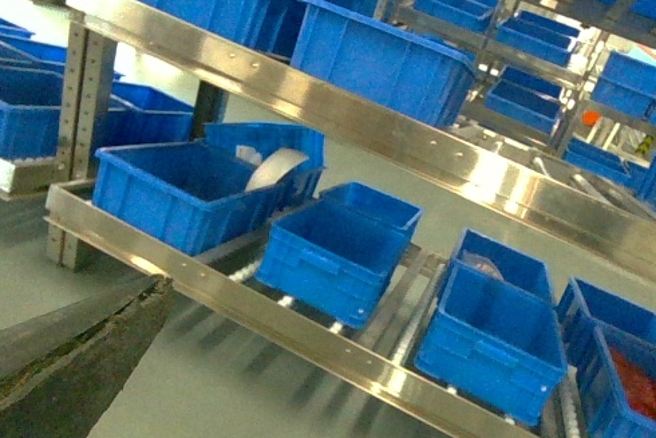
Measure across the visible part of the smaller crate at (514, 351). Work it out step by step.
Actual size ≈ 30.1 cm
Edge pixels: (436, 312), (562, 376)
Size in the image = √((562 − 436)² + (376 − 312)²) = 141 px
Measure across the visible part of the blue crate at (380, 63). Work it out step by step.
Actual size ≈ 39.5 cm
Edge pixels: (301, 34), (466, 96)
Size in the image = √((466 − 301)² + (96 − 34)²) = 176 px
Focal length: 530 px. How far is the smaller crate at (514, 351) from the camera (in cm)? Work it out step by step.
Distance from the camera = focal length × actual size ÷ size in the image = 530 × 30.1 ÷ 141 = 113.1 cm
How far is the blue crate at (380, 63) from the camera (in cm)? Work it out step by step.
Distance from the camera = focal length × actual size ÷ size in the image = 530 × 39.5 ÷ 176 = 118.9 cm
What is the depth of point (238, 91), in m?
1.167
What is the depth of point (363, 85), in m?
1.153
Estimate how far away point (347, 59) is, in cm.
115.3
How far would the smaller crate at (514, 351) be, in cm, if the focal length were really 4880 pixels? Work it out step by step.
Distance from the camera = focal length × actual size ÷ size in the image = 4880 × 30.1 ÷ 141 = 1041.8 cm
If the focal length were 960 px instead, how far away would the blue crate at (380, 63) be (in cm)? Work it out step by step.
Distance from the camera = focal length × actual size ÷ size in the image = 960 × 39.5 ÷ 176 = 215.5 cm
